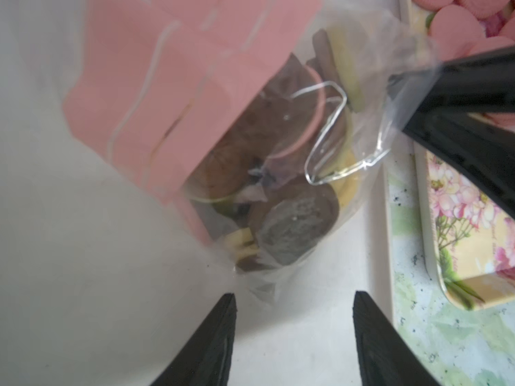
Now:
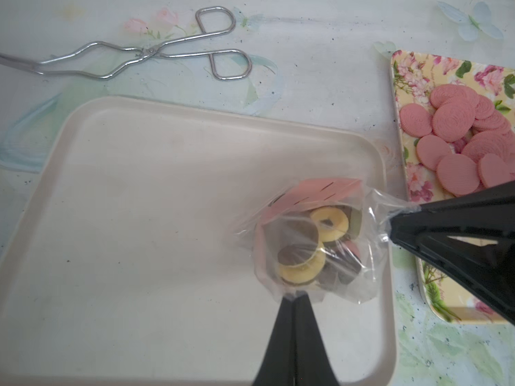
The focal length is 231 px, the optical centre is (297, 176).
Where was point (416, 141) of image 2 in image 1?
[431, 17]
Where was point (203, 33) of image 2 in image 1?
out of view
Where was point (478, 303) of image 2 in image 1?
[499, 264]
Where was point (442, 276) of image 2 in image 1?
[456, 237]
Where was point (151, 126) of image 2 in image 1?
out of view
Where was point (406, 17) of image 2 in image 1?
out of view
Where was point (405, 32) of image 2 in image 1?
out of view
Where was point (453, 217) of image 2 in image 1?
moved
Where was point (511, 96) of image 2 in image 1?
out of view
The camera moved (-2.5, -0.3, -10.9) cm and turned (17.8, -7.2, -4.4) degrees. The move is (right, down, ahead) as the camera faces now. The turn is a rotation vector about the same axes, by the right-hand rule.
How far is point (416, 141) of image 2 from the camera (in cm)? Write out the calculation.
Same point in image 1: (431, 17)
Lens distortion: small, but non-square pixels can throw off triangulation
Depth ≈ 27.8 cm
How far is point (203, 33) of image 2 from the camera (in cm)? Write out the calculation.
Same point in image 1: out of view, so can't triangulate
Depth ≈ 28.5 cm
